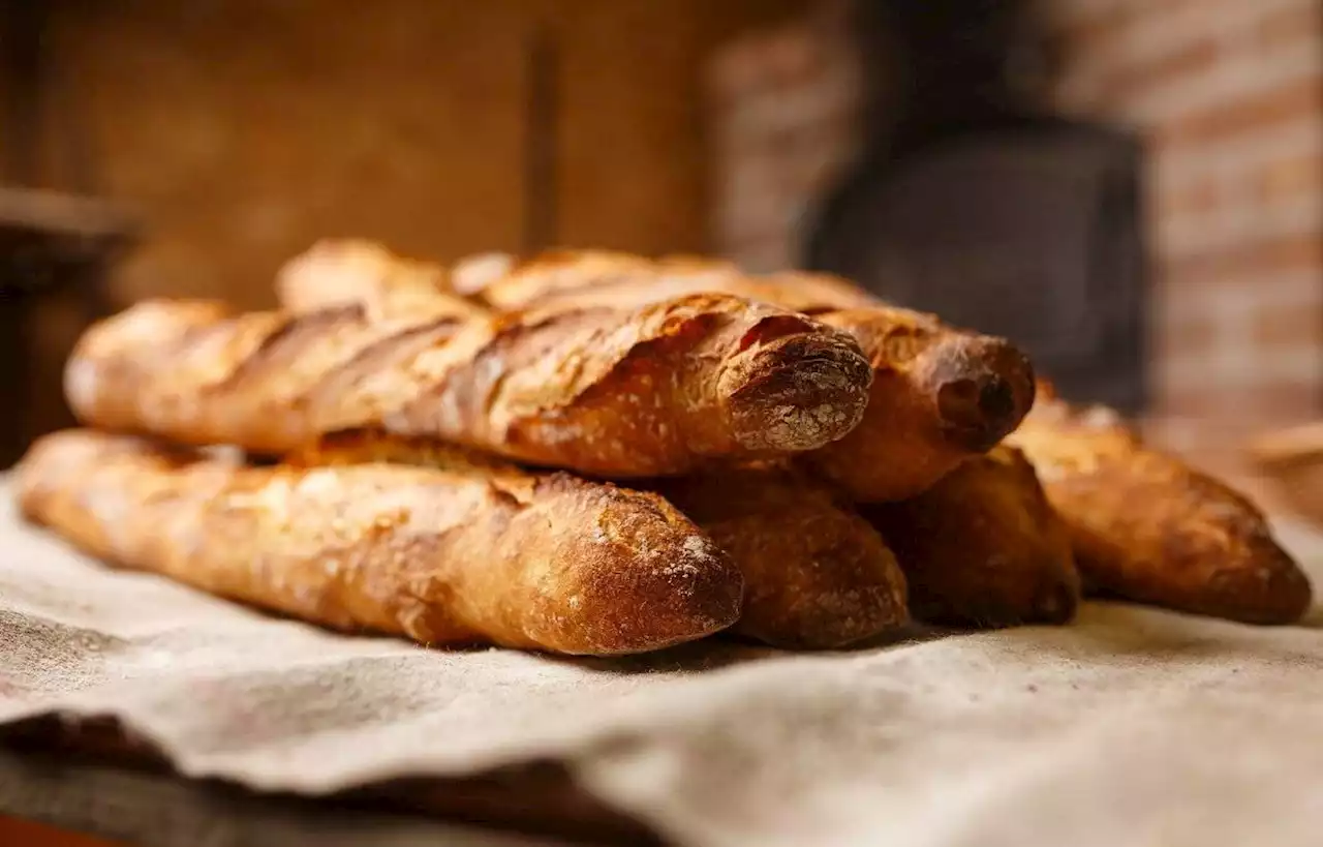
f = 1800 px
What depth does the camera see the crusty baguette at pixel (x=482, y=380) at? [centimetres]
75.2 centimetres
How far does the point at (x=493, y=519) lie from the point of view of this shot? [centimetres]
72.5 centimetres
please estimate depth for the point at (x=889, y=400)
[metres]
0.725 metres
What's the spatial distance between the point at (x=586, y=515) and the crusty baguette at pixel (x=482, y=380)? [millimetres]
87 millimetres
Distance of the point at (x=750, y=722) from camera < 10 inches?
no
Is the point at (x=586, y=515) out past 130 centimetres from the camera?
no
